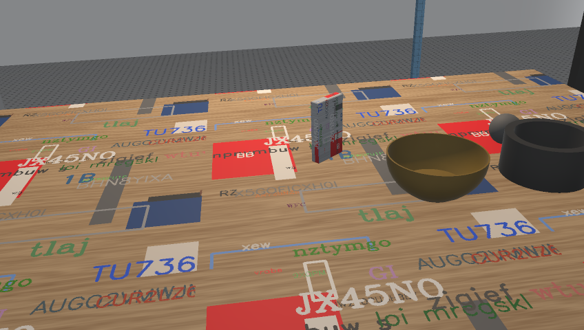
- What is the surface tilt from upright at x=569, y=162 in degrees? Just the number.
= 0
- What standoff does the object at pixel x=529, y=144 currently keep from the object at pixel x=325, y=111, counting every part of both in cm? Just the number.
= 18.8
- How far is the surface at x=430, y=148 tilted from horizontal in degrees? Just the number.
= 72
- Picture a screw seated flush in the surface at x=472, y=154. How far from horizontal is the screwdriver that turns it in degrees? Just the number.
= 13
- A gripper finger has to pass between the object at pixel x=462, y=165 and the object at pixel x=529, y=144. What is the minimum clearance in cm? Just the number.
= 3.9
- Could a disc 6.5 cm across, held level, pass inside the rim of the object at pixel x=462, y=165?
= yes
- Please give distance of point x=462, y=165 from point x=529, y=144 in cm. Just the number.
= 7.1
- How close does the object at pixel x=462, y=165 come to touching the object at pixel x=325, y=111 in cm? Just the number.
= 8.5
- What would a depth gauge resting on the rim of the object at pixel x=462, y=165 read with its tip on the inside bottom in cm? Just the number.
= 3.8
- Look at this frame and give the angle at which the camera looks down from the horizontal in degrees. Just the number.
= 27
